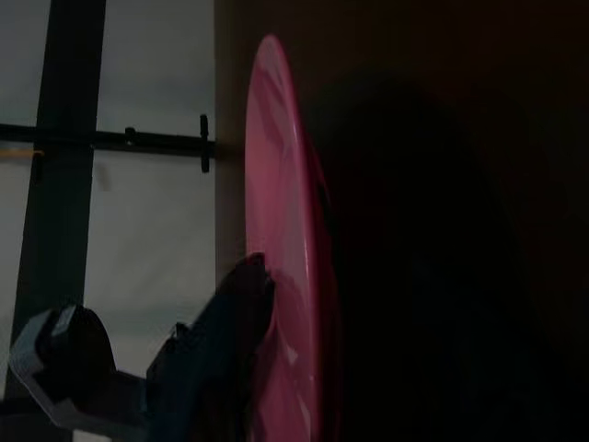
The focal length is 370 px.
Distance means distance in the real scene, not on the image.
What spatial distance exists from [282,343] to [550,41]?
0.117m

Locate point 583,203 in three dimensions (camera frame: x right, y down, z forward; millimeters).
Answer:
(62, -3, 79)

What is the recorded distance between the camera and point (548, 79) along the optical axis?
0.293 feet

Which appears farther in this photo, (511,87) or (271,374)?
(271,374)

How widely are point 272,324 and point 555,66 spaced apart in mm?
120

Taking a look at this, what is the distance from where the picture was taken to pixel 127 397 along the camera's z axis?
9.21 inches

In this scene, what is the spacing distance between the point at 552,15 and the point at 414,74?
0.144 feet

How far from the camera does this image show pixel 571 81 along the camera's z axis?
0.085m

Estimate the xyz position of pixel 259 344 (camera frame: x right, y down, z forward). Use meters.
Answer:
(-0.014, 0.052, 0.152)

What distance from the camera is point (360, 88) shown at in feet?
0.537

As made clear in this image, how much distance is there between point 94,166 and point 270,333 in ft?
3.764

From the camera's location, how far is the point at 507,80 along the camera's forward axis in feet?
0.321

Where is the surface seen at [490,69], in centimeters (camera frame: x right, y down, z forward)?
(5.4, -4.1, 10.2)

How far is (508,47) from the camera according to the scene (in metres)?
0.098

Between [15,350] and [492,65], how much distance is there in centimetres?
26.4

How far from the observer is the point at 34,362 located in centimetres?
20.3

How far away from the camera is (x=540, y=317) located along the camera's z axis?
8.3 cm

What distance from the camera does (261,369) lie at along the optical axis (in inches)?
5.93

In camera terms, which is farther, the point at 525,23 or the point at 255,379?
the point at 255,379

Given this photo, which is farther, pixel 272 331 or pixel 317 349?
pixel 272 331

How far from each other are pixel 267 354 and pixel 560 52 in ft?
0.433
